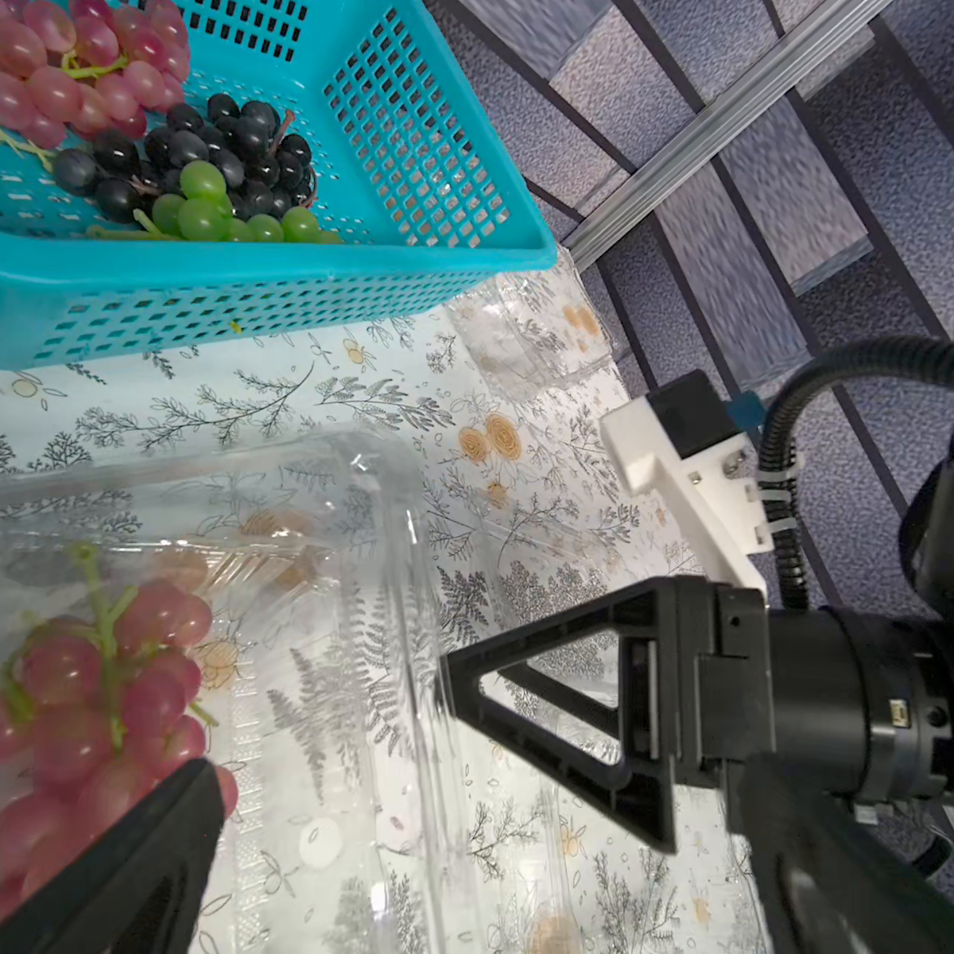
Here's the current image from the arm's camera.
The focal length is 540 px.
Operator: For alignment with the container located at [277, 528], is a left correction of the hand required? Write 1 for yes and 0 for no.
Robot: 1
Operator: How far from the camera would you say the container located at [277, 528] is?
Robot: 10.4 inches
